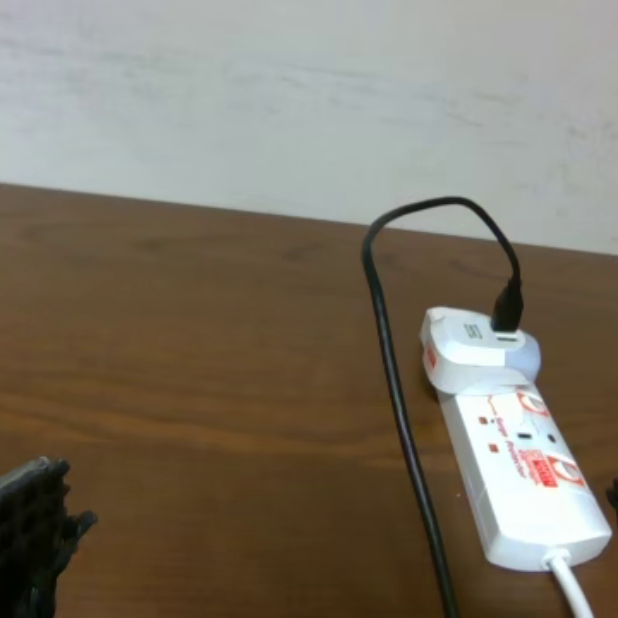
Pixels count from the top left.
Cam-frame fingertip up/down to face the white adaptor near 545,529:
down
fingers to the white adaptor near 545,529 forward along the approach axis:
5.1 in
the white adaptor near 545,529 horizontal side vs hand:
right
